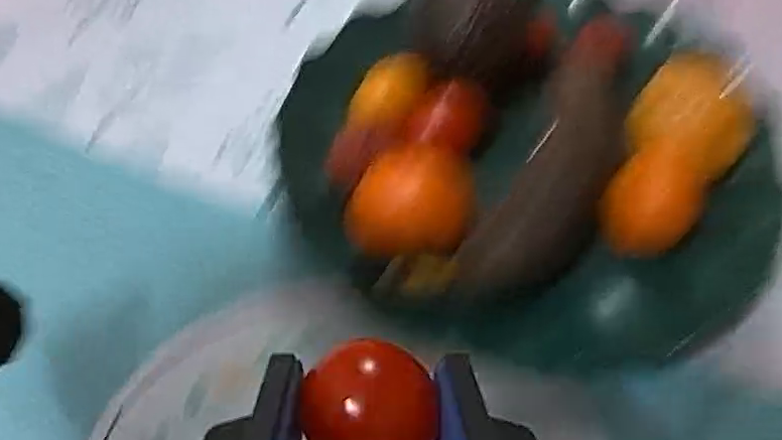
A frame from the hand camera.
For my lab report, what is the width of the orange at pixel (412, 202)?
about 4.9cm

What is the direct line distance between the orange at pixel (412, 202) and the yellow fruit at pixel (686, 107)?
about 12.2cm

